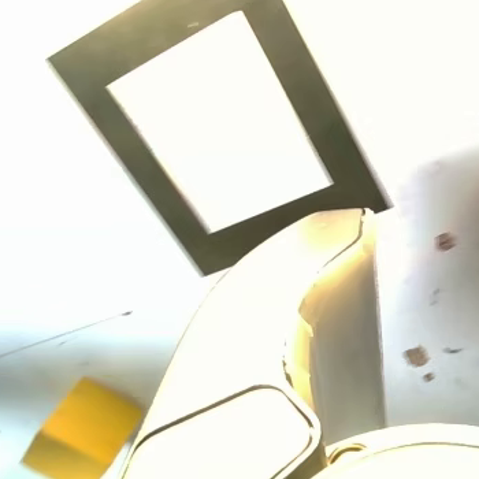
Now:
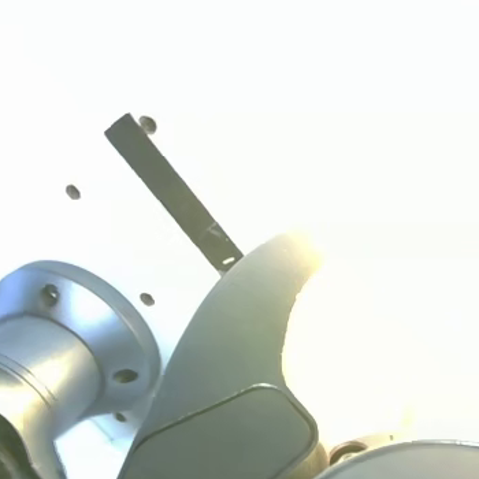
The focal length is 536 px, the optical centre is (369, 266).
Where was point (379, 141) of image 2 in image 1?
out of view
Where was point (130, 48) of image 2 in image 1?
out of view
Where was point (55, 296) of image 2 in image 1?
out of view
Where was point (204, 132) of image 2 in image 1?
out of view
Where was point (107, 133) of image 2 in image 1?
out of view
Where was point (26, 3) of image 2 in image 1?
out of view
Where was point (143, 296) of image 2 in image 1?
out of view
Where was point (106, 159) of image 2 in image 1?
out of view
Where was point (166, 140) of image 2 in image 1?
out of view
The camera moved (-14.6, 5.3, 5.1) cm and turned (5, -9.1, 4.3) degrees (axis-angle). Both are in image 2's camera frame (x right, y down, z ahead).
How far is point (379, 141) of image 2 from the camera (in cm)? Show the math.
Same point in image 1: out of view, so can't triangulate
Depth by eye ~ 21.8 cm
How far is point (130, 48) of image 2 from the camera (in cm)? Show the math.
Same point in image 1: out of view, so can't triangulate
Depth by eye ~ 22.5 cm
